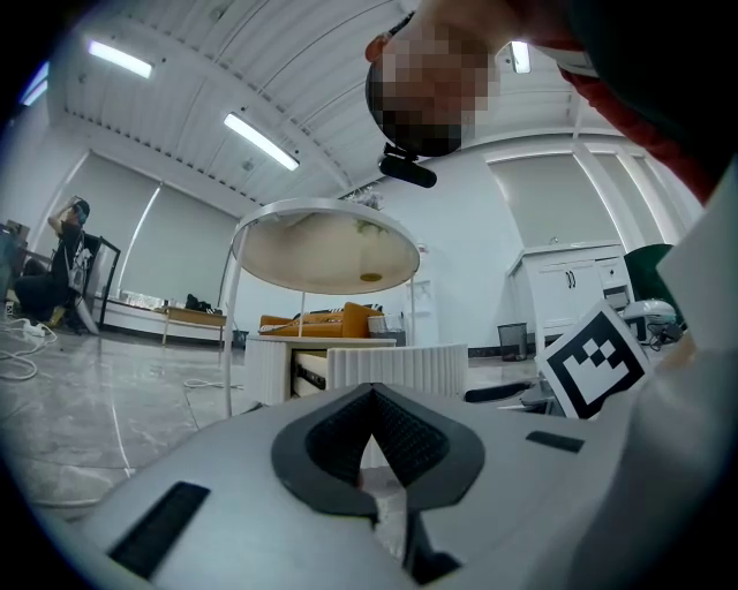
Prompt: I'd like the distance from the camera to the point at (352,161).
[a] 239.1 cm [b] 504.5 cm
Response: a

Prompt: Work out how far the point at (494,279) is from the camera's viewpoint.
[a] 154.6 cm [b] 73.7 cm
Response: a

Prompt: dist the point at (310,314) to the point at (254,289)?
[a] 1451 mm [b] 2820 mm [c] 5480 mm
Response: a

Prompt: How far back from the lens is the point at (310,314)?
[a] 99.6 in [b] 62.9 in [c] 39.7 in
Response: a

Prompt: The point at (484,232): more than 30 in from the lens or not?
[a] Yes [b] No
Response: a

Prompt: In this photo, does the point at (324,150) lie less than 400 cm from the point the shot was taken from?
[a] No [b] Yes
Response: b

